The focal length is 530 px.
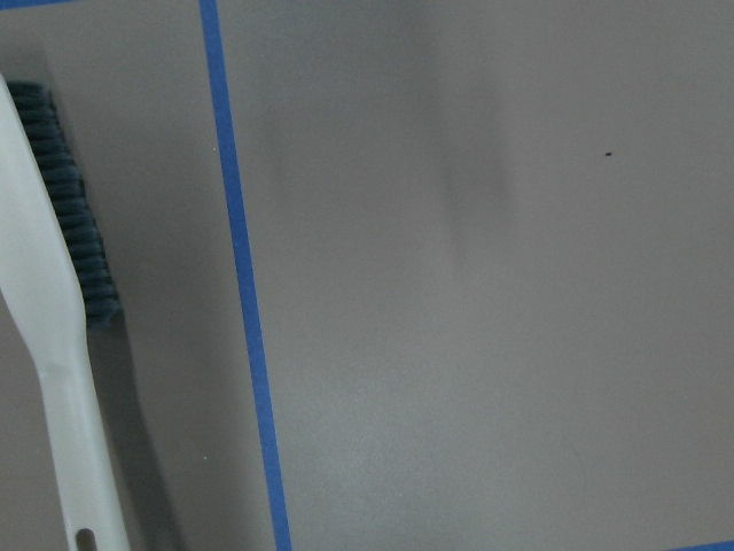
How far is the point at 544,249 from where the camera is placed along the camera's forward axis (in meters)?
0.332

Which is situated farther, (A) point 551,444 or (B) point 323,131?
(A) point 551,444

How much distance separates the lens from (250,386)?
0.333 meters

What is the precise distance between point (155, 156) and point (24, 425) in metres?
0.187

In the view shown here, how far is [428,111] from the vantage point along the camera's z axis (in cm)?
32.3

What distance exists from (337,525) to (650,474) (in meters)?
0.207

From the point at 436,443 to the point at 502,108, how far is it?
0.702 feet

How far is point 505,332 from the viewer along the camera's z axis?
336 millimetres

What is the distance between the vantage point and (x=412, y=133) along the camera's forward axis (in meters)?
0.324

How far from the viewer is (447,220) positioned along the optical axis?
329 millimetres

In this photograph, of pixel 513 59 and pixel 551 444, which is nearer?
pixel 513 59

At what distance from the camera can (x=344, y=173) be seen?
324 millimetres

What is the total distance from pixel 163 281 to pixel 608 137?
0.288 meters

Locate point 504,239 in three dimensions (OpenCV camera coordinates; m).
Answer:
(0.085, -0.021, 0.331)

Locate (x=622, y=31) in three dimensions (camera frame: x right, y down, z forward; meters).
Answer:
(0.155, -0.148, 0.323)

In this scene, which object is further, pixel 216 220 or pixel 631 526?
pixel 631 526

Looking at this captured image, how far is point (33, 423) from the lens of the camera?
330 mm

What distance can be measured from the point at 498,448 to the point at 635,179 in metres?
0.190

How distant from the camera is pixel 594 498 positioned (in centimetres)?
34.7

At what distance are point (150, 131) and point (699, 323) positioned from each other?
0.363m

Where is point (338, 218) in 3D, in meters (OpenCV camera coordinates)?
(-0.018, -0.034, 0.326)
